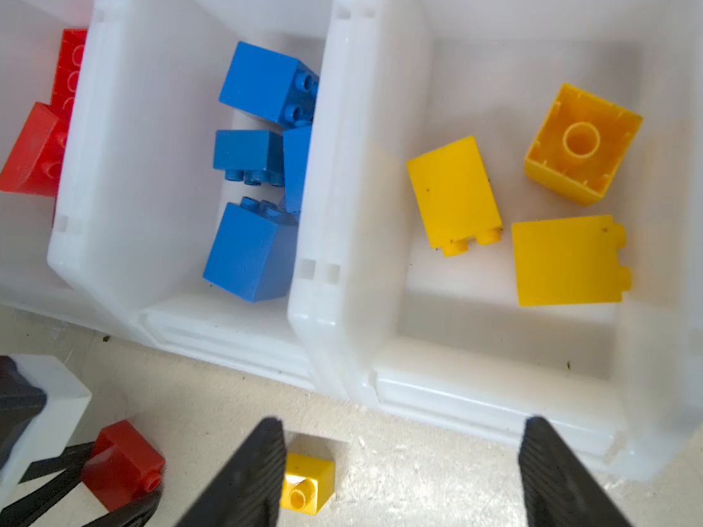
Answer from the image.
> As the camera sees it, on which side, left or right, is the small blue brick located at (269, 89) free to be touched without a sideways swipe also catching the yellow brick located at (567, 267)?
left
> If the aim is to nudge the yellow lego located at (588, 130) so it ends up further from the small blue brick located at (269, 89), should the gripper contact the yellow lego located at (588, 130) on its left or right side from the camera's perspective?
left
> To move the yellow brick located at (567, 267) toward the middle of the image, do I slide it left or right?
left
